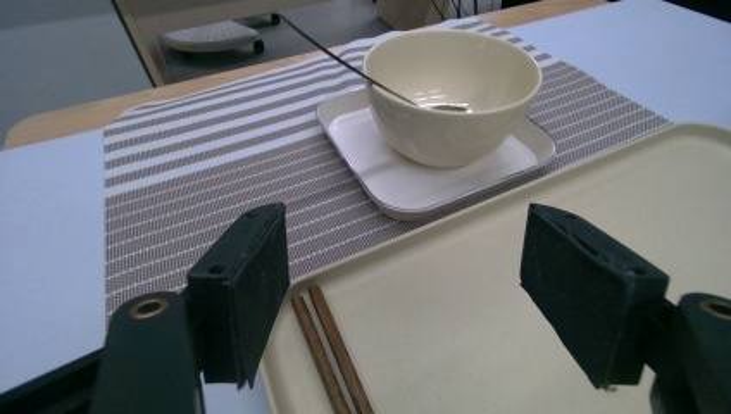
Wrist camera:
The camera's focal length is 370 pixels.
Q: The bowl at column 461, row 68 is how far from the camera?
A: About 29.8 centimetres.
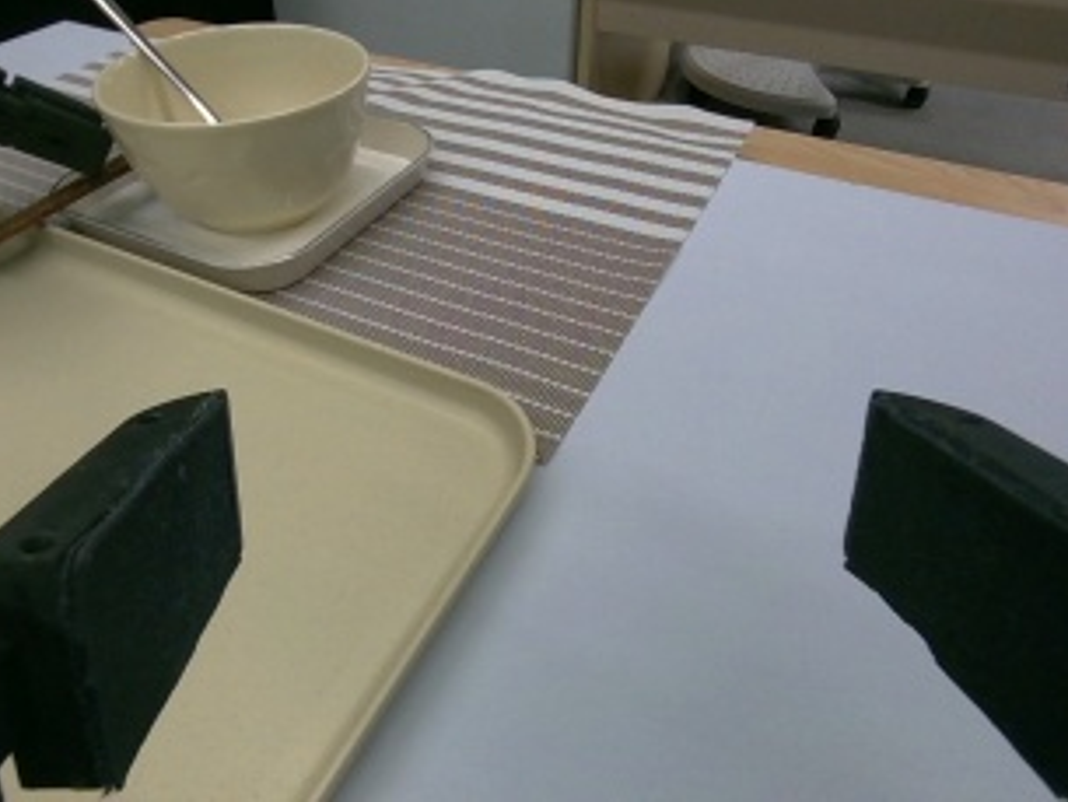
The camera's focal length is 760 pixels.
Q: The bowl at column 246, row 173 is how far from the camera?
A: About 31.5 centimetres.
